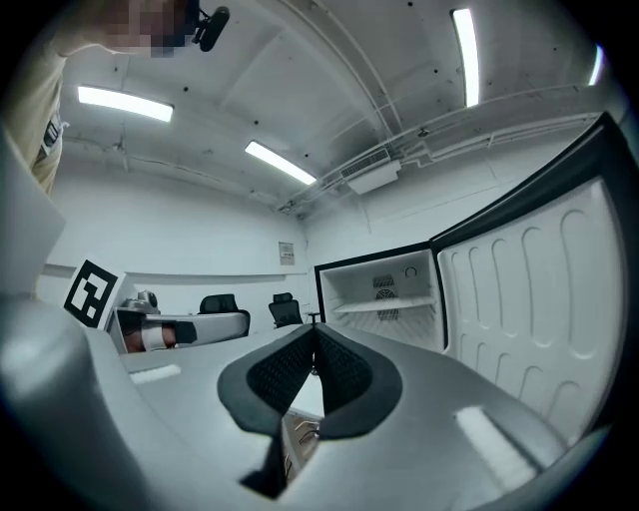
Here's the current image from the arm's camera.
dist point [313, 247] to the point located at [384, 301] in feet? A rough figure will do.
11 ft
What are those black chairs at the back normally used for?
Sitting at a desk
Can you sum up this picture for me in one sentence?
A wide fisheye view from a gripper shows its dark jaws in front of an open, empty-looking compartment with a white interior, in a bright white room.
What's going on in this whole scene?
A gripper with dark textured jaws is in the foreground of a white room with long ceiling lights and exposed pipes. On the right, a fridge-like compartment stands with its door wide open, while black office chairs and a black-and-white square marker are visible toward the left. Part of a person, with the face blurred out, appears at the top left.
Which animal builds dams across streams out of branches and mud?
Beavers build dams across streams.
